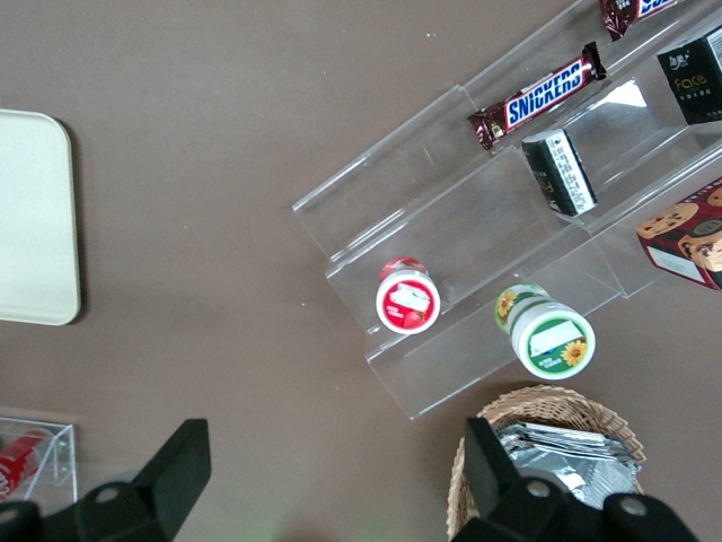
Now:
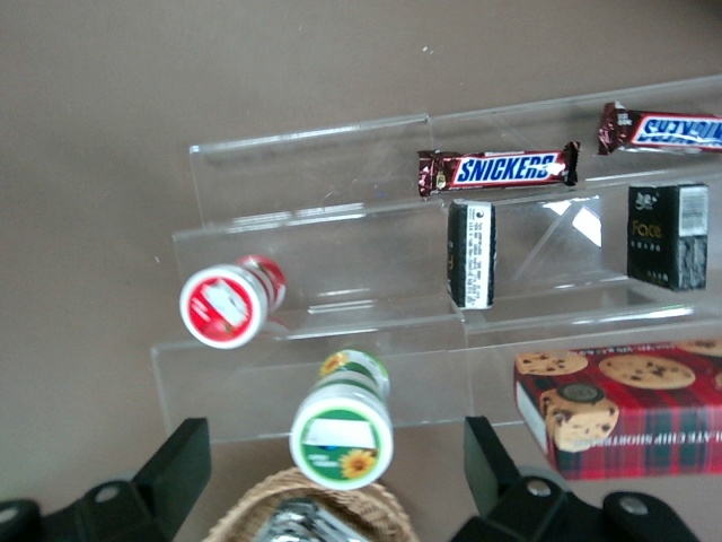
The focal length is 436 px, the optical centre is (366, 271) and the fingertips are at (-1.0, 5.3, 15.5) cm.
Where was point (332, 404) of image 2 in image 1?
[538, 321]
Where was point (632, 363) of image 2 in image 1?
out of view
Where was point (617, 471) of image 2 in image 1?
out of view
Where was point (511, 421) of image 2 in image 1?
[654, 280]
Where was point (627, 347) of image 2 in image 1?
[720, 178]
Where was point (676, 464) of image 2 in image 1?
out of view
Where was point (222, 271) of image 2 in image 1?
[398, 277]
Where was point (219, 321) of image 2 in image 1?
[411, 313]
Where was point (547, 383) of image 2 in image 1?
[677, 234]
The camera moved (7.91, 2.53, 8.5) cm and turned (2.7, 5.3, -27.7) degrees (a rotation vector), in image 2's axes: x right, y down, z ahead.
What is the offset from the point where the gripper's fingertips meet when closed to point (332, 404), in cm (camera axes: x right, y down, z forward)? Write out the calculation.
Match in image 1: (538, 321)
Lens distortion: small
Corrected for the turn = (538, 321) rotated by (-2.7, -5.3, 27.7) degrees = (449, 403)
Parallax in x = 449 − 332 = 117 px
Pixels from centre = 449 − 366 = 83 px
Depth = (focal length × move right − pixels from centre × move ahead) ÷ parallax = (436 × 7.91 − 83 × 8.5) ÷ 117 = (3448.76 − 705.5) ÷ 117 = 2743.26 ÷ 117 = 23.4 cm
Right of the camera = (x − centre x) × depth ÷ focal length = (332 − 366) × 23.4 ÷ 436 = -1.8 cm
Down from the camera = (y − centre y) × depth ÷ focal length = (404 − 271) × 23.4 ÷ 436 = 7.1 cm
Offset = (right, down, depth) − fingertips = (-1.8, 7.1, 23.4) − (-1.0, 5.3, 15.5) = (-0.8, 1.8, 7.9) cm
Between the fingers? no
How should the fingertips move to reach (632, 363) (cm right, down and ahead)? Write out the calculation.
Match in image 1: out of view, so can't triangulate
Depth ≈ 26.9 cm
Right of the camera ≈ 16.6 cm
Down from the camera ≈ 5.7 cm
Offset = (right, down, depth) − fingertips = (16.6, 5.7, 26.9) − (-1.0, 5.3, 15.5) = (17.6, 0.4, 11.4) cm
Between the fingers? no
